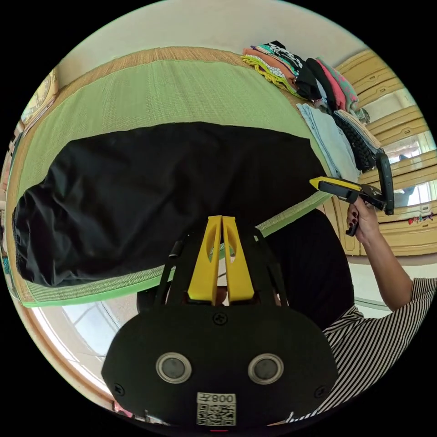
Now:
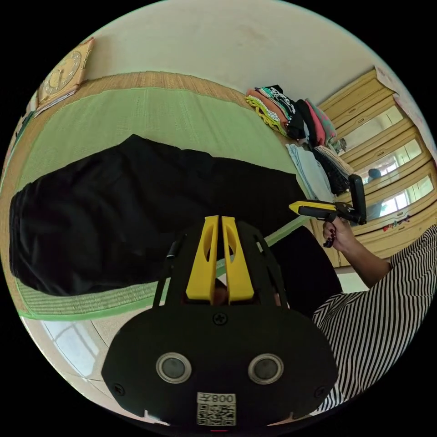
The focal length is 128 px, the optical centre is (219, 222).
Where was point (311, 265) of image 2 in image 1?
[319, 264]
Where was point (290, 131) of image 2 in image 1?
[300, 88]
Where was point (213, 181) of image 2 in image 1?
[168, 155]
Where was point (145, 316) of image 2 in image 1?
on the gripper
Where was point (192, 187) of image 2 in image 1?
[140, 168]
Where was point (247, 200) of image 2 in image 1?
[219, 174]
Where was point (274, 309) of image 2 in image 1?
on the gripper
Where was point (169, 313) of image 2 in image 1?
on the gripper
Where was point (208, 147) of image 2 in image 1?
[176, 113]
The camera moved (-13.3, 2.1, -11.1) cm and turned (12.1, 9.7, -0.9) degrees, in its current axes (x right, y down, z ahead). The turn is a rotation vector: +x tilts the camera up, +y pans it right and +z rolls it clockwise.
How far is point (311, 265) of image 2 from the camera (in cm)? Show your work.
Same point in image 1: (319, 264)
Lens distortion: too large to triangulate
Depth ≈ 43.7 cm
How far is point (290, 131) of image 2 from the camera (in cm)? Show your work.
Same point in image 1: (300, 88)
Lens distortion: too large to triangulate
Depth ≈ 70.7 cm
